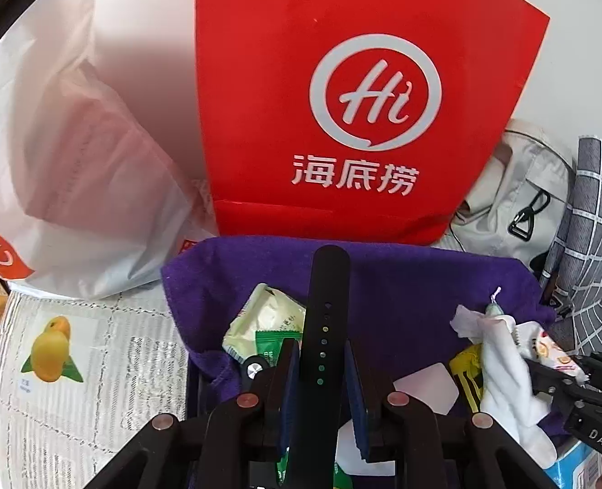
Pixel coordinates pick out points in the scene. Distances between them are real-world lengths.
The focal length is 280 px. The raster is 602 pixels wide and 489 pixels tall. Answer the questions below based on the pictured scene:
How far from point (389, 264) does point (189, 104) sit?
250 millimetres

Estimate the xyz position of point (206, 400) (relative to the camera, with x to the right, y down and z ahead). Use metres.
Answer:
(-0.064, 0.099, 0.154)

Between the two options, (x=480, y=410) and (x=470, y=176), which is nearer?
(x=480, y=410)

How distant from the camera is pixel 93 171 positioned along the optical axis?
131mm

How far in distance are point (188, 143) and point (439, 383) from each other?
31.2 centimetres

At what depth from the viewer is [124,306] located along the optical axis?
0.674ft

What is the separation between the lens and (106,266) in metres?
0.174

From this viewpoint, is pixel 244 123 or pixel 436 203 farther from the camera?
pixel 436 203

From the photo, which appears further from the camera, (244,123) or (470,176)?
(470,176)

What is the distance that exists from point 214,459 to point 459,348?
0.761ft

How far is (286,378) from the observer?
0.088 metres

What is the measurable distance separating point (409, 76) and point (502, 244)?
0.715 feet

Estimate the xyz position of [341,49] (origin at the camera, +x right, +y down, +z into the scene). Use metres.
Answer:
(0.020, -0.113, 0.131)

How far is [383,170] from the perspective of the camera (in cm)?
20.0

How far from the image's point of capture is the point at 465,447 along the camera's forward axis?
5.3 cm

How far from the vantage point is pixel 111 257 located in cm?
17.1

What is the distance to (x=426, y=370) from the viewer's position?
0.497 ft
